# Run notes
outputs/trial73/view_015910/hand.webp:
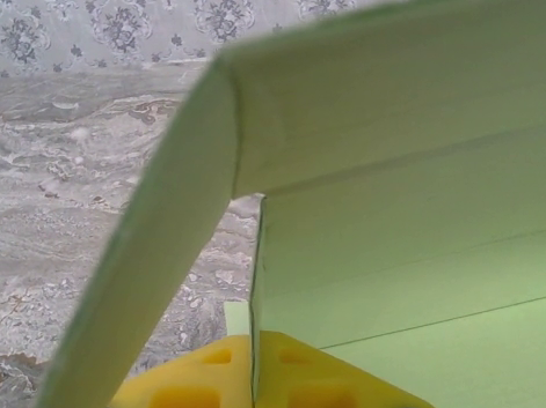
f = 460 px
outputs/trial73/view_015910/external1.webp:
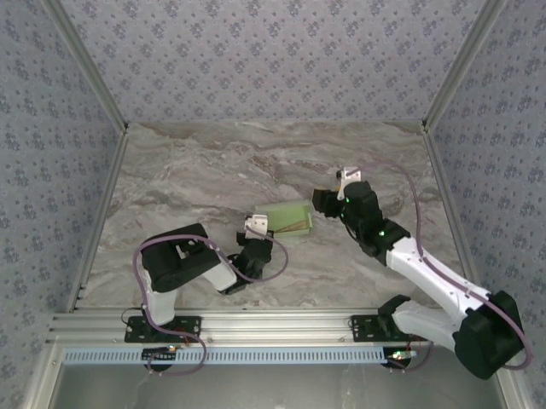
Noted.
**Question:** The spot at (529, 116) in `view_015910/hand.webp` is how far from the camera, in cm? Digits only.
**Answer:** 7.2

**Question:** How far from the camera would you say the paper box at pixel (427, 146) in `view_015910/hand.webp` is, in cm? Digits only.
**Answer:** 7.2

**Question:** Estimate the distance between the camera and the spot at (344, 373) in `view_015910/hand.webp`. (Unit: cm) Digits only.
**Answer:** 7.4

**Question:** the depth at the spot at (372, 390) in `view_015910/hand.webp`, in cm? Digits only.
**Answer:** 6.9

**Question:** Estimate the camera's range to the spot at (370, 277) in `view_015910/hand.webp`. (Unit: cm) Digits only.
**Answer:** 12.4

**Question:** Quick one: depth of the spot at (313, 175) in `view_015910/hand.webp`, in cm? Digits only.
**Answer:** 7.2

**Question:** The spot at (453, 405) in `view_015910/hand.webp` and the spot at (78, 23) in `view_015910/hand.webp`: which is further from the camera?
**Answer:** spot at (78, 23) in `view_015910/hand.webp`

